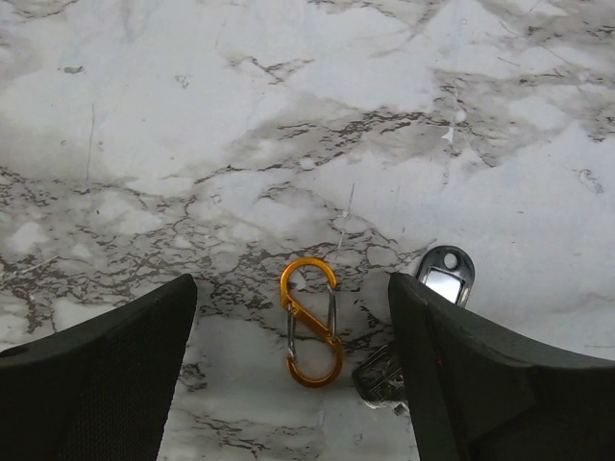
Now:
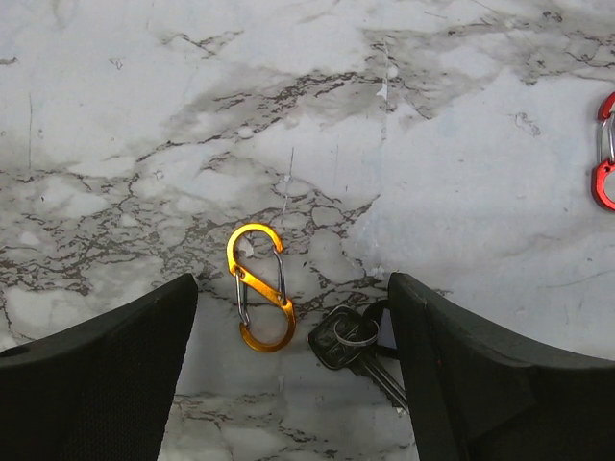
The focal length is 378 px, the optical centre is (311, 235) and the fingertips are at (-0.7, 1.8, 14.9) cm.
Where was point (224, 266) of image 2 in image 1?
[275, 297]
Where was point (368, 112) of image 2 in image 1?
[432, 155]
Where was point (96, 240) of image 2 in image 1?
[148, 259]
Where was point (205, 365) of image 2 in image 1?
[247, 393]
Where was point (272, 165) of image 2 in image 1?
[331, 200]
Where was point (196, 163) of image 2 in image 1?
[255, 191]
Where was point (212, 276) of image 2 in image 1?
[262, 305]
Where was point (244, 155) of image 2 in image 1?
[304, 186]
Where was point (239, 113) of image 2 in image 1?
[302, 144]
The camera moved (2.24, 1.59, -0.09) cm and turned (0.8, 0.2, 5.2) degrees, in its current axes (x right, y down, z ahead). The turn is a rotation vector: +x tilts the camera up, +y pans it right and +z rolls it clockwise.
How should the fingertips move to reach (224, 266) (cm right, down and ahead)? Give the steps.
Same point in image 1: (275, 297)
Lens distortion: small
Corrected for the turn = (275, 297) rotated by (-0.8, -0.2, -5.2) degrees = (280, 306)
Shift in x = 280 - 224 = 56 px
Pixels from centre = 280 - 311 = -31 px
Depth = (focal length · move right - pixels from centre · move ahead) / shift = (378 · 2.24 - (-31) · (-0.09)) / 56 = (846.72 - 2.79) / 56 = 843.93 / 56 = 15.1 cm
Right of the camera = (x - centre x) · depth / focal length = (224 - 311) · 15.1 / 378 = -3.5 cm
Down from the camera = (y - centre y) · depth / focal length = (266 - 235) · 15.1 / 378 = 1.2 cm
From the fingertips = (right, down, depth) - fingertips = (-3.5, 1.2, 15.1) - (-0.7, 1.8, 14.9) = (-2.8, -0.6, 0.2) cm
Between the fingers? maybe
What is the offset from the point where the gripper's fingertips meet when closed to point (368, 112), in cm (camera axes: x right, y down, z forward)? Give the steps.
Same point in image 1: (432, 155)
Lens distortion: small
Corrected for the turn = (432, 155) rotated by (-0.8, -0.2, -5.2) degrees = (423, 150)
Shift in x = 423 - 368 = 55 px
Pixels from centre = 423 - 311 = 112 px
Depth = (focal length · move right - pixels from centre · move ahead) / shift = (378 · 2.24 - 112 · (-0.09)) / 55 = (846.72 - (-10.08)) / 55 = 856.8 / 55 = 15.6 cm
Right of the camera = (x - centre x) · depth / focal length = (368 - 311) · 15.6 / 378 = 2.4 cm
Down from the camera = (y - centre y) · depth / focal length = (112 - 235) · 15.6 / 378 = -5.1 cm
From the fingertips = (right, down, depth) - fingertips = (2.4, -5.1, 15.6) - (-0.7, 1.8, 14.9) = (3.1, -6.9, 0.7) cm
Between the fingers? no
